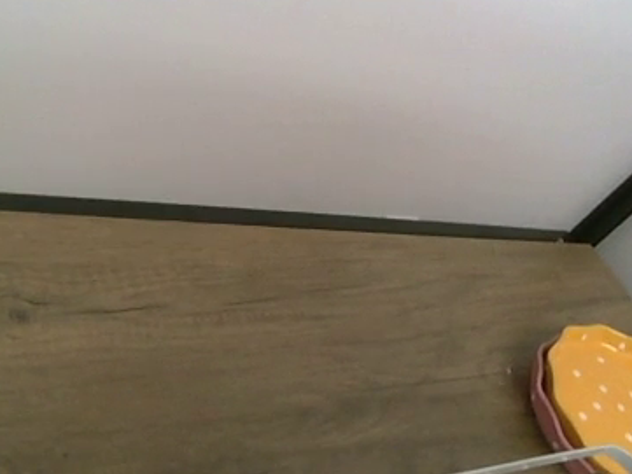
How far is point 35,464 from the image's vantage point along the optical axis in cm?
36.0

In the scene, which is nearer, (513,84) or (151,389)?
(151,389)

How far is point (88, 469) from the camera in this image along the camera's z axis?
1.224ft

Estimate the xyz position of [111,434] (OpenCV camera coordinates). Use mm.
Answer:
(-123, 118, 396)

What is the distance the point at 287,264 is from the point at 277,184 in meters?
0.093

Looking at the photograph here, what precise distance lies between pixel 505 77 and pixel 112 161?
1.212 feet

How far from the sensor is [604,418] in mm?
615

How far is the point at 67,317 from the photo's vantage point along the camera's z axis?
43.7 centimetres

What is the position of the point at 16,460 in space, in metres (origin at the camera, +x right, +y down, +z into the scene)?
(-0.164, 0.123, 0.356)

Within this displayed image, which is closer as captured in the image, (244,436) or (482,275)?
(244,436)

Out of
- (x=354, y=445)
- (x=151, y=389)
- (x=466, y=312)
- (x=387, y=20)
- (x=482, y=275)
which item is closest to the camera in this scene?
(x=151, y=389)

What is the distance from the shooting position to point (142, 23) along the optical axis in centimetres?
45.9

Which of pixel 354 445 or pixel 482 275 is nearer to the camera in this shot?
pixel 354 445

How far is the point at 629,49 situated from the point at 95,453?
0.625 m

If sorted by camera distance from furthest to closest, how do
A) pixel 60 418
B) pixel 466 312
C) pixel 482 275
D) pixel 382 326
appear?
pixel 482 275
pixel 466 312
pixel 382 326
pixel 60 418

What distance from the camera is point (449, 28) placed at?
1.917 ft

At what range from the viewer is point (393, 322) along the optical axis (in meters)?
0.605

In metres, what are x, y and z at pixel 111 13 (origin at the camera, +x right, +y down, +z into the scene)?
(-0.134, -0.146, 0.443)

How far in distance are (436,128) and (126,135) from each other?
12.05 inches

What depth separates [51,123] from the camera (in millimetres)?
486

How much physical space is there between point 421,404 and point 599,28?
39.0cm

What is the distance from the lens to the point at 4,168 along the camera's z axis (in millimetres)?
497

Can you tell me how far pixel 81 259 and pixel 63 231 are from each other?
0.028m
